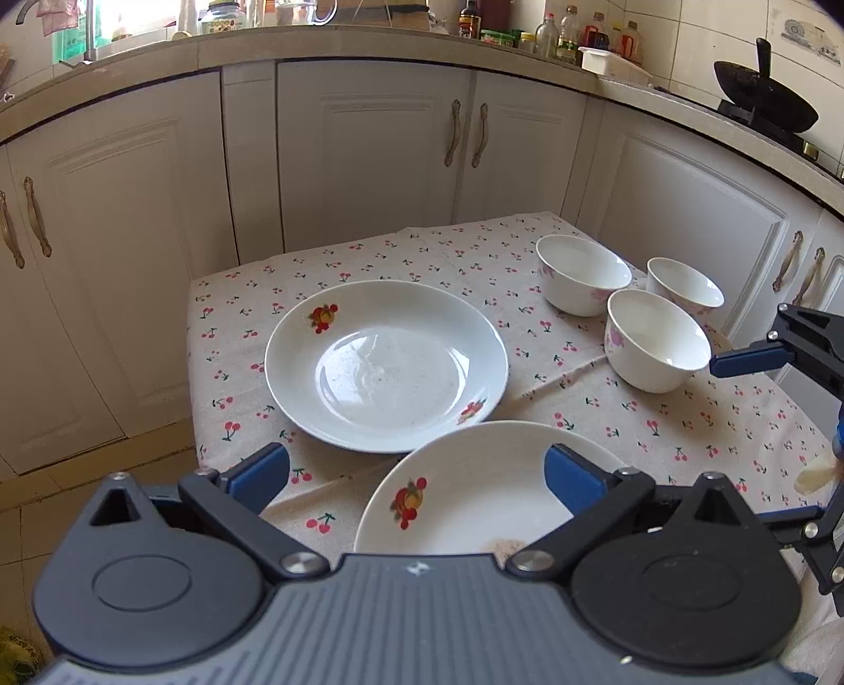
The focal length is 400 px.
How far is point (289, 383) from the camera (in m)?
0.273
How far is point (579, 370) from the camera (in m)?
0.326
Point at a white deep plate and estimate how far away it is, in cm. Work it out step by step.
Pixel: (370, 364)
Opposite edges: (265, 366), (507, 366)
Span in pixels = 507 - 265 = 242 px
Physical span ~ 17.6 cm
Distance = focal length * physical span / span in pixels = 400 * 17.6 / 242 = 29.1 cm
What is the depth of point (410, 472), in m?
0.211
